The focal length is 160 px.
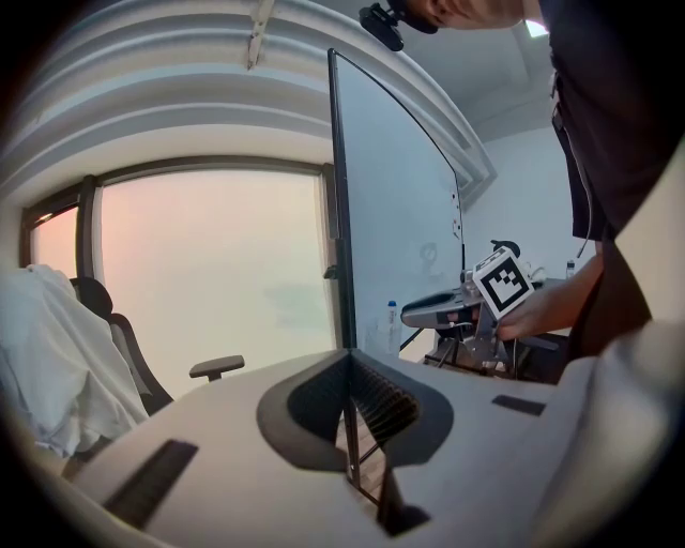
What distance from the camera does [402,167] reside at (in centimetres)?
42.5

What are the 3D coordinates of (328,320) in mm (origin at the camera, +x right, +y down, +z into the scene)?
(-136, 375, 1208)

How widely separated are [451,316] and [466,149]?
177.7 centimetres

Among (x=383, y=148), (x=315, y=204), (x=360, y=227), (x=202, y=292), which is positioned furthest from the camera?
(x=315, y=204)

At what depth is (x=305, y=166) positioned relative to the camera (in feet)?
3.19

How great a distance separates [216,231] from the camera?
30.37 inches

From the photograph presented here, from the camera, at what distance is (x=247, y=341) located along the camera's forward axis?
2.931 feet

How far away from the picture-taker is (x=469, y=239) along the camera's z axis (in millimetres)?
1738

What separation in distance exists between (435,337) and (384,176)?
1.71 metres

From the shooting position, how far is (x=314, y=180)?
1.07 meters

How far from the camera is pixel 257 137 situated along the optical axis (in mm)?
632

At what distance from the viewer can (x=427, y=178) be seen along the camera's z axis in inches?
22.12

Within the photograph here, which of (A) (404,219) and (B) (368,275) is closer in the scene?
(B) (368,275)

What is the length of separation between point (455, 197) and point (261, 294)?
141.6cm

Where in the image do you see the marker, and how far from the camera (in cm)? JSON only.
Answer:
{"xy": [391, 328], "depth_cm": 28.5}

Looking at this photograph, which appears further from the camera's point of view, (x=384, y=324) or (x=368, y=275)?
(x=384, y=324)

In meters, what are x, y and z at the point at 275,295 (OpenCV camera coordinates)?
(-0.452, 0.155, 0.986)

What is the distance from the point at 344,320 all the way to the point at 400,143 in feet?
1.79
